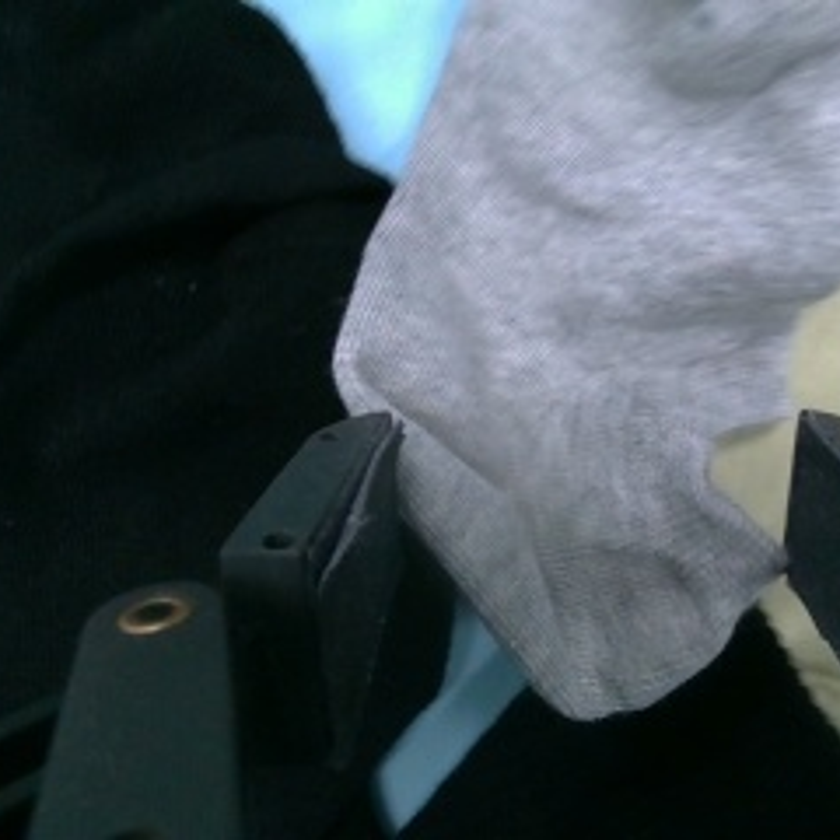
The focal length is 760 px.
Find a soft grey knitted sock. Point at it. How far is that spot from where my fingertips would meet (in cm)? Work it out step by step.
Where the fingertips would meet: pixel (586, 470), depth: about 11.4 cm
Soft grey knitted sock: pixel (621, 225), depth: about 10.8 cm
Forward = object depth - fingertip depth = 10.8 - 11.4 = -0.6 cm
Right of the fingertips: about 0.5 cm
Down from the fingertips: about -3.5 cm
Straight-line distance = sqrt(forward^2 + right^2 + down^2) = sqrt((-0.6)^2 + 0.5^2 + (-3.5)^2) = 3.6 cm
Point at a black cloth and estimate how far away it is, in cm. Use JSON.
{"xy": [61, 390], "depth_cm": 11.5}
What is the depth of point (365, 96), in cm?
14.1
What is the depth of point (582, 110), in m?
0.117
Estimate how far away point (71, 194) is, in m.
0.123
